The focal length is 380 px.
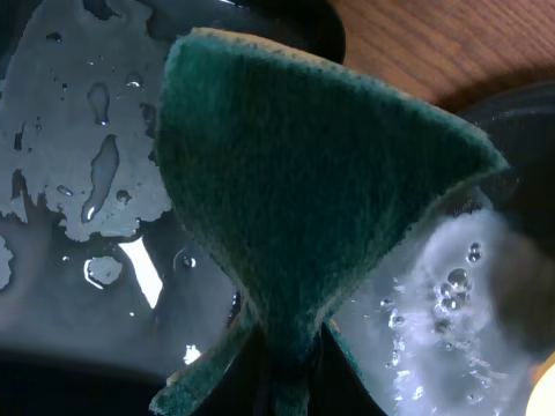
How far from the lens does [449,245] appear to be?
26.4 cm

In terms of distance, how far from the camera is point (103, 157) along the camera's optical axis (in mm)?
221

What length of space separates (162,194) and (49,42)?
10.0 cm

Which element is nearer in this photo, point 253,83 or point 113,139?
point 253,83

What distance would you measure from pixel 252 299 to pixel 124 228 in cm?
17.0

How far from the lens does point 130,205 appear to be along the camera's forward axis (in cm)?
22.9

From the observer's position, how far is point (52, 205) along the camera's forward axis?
0.733ft

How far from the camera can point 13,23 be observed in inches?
7.82

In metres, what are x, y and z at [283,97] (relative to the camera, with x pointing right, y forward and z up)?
(0.001, 0.082, 0.024)

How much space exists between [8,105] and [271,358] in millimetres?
213

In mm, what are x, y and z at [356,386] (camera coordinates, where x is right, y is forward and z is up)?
(13, 62, -30)

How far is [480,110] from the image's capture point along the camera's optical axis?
9.34 inches

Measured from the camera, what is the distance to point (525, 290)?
0.283m

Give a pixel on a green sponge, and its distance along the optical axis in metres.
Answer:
(298, 197), 0.082 metres

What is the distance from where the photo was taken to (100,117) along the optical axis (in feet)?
0.706

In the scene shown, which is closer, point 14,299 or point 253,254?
point 253,254

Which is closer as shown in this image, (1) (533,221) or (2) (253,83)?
(2) (253,83)

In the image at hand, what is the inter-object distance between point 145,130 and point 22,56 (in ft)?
0.234
